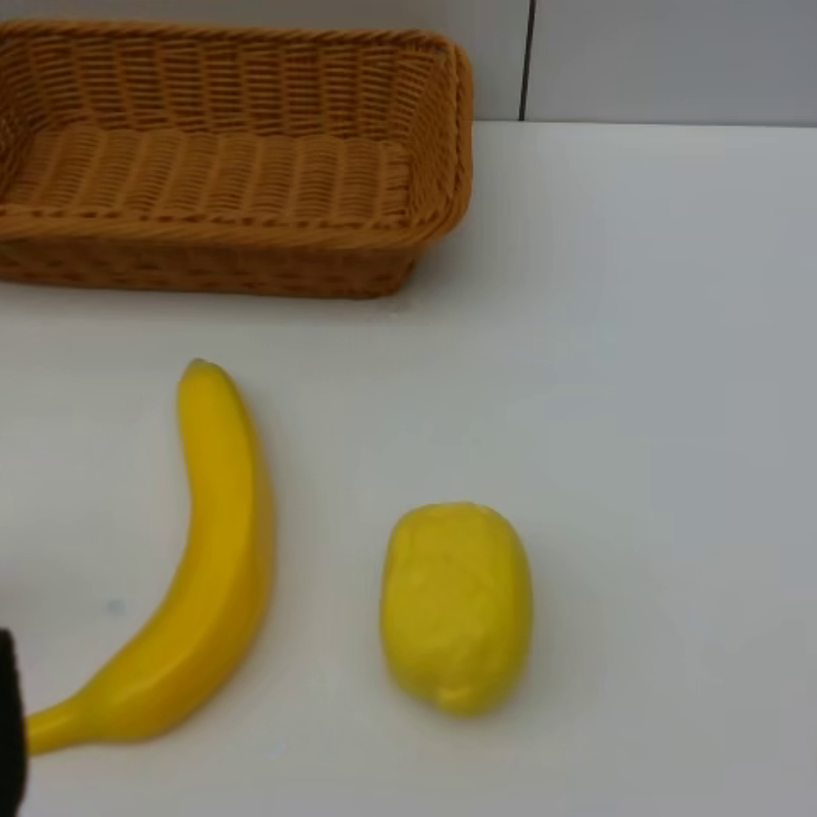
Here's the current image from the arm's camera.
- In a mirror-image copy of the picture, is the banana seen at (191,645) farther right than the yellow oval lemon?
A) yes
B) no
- A
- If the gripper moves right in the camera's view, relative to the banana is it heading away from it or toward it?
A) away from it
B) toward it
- A
